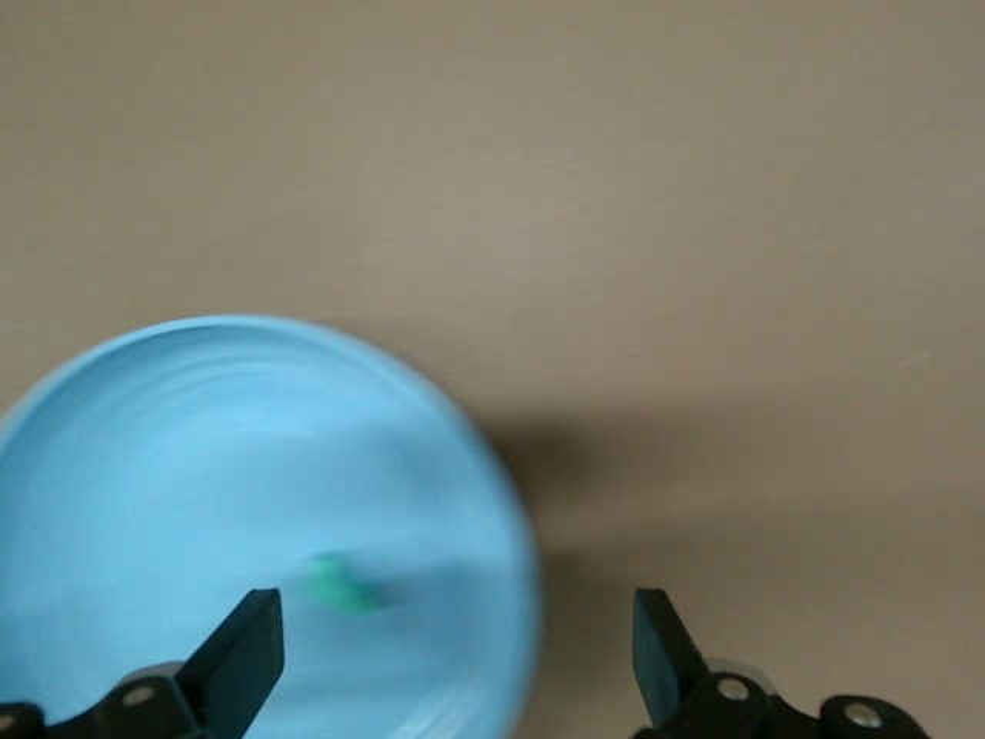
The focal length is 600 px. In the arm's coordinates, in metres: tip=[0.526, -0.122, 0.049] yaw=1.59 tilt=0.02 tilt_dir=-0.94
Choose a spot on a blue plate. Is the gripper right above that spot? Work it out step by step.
Blue plate: pixel (207, 461)
Going straight down, the gripper lands at: (470, 539)
Offset right in the picture ~ -0.098 m
Offset up in the picture ~ 0.027 m
Picture right, in the arm's axes = (cos(yaw), sin(yaw)) = (cos(1.59), sin(1.59)) = (-0.019, 1.000)
Picture up, in the arm's axes = (-sin(yaw), cos(yaw)) = (-1.000, -0.019)
Move = offset right * picture right + offset up * picture up = -0.098 * (-0.019, 1.000) + 0.027 * (-1.000, -0.019) = (-0.025, -0.099) m
Target = tip + move = (0.526, -0.122) + (-0.025, -0.099) = (0.501, -0.221) m
Length of the move = sqrt((-0.025)**2 + (-0.099)**2) = 0.102 m
Lined up (within 0.02 m)? 0.102 >= 0.02, so no
